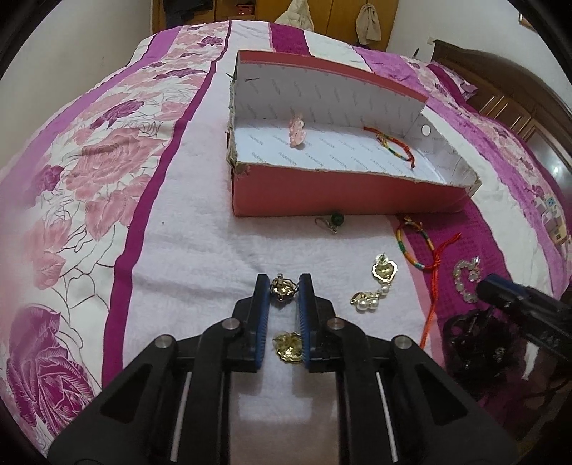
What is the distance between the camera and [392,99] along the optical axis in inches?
9.31

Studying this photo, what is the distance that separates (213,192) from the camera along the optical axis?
0.16 meters

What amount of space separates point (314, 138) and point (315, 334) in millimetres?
212

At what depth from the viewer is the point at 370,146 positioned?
246 millimetres

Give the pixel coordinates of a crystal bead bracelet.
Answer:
(466, 279)

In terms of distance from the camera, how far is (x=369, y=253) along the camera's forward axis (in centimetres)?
15.0

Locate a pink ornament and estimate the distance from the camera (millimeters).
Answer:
[297, 131], 217 millimeters

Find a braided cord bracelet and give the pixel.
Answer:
[393, 145]

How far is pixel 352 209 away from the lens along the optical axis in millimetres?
162

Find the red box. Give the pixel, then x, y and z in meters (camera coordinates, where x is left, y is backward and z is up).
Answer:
(339, 194), at (-0.039, -0.145, 0.023)

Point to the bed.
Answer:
[200, 215]

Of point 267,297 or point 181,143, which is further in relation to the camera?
point 181,143

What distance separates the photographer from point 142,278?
0.369 ft

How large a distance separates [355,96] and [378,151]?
0.08 metres

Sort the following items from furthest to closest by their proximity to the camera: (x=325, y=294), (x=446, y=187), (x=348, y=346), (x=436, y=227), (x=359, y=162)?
1. (x=359, y=162)
2. (x=436, y=227)
3. (x=446, y=187)
4. (x=325, y=294)
5. (x=348, y=346)

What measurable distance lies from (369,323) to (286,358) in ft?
0.18

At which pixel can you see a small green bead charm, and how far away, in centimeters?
(334,220), 15.9 centimeters

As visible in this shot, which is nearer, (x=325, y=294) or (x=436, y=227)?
(x=325, y=294)

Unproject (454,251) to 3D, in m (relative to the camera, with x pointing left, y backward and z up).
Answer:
(-0.166, -0.163, -0.022)

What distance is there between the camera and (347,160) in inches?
8.43

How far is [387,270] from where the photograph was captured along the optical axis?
0.463 ft

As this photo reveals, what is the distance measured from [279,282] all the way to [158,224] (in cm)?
9.3

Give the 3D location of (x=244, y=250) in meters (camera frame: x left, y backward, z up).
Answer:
(0.024, -0.137, -0.014)
